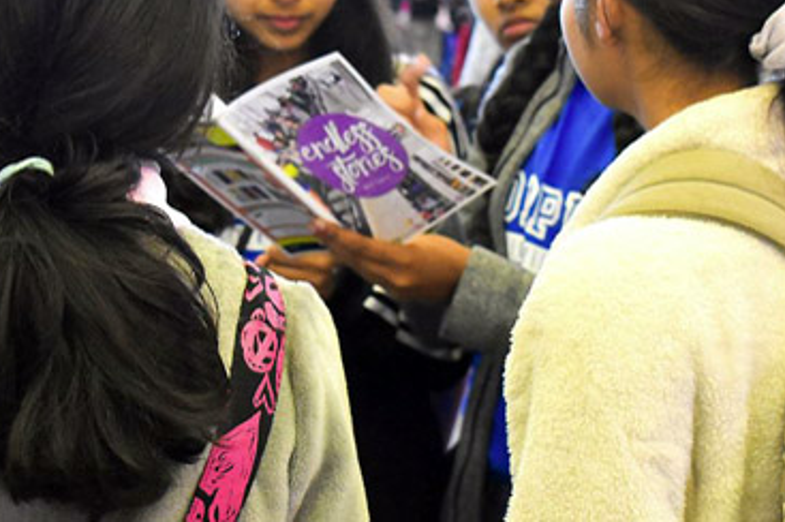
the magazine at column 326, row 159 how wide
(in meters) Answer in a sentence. Measured across, the magazine at column 326, row 159 comes to 0.19 m.
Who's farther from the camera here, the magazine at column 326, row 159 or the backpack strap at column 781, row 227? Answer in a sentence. Of the magazine at column 326, row 159 and the backpack strap at column 781, row 227, the more remote from the camera is the magazine.
